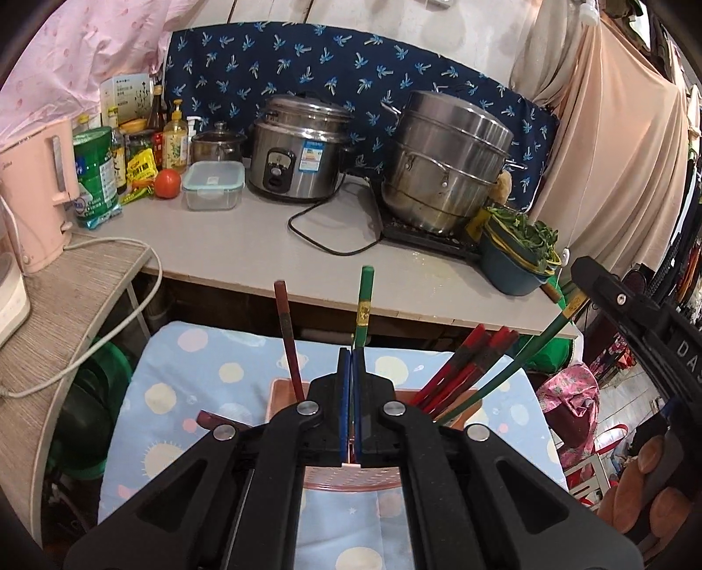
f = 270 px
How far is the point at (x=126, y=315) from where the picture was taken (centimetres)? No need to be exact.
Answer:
Maybe 40cm.
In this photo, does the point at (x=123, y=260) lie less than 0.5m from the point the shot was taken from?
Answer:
Yep
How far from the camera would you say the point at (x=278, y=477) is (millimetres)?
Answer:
Around 48mm.
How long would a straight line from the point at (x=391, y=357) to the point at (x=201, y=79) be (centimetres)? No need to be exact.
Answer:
~101cm
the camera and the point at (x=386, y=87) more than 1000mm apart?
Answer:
Nope
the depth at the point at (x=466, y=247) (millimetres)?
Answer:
637mm, roughly.
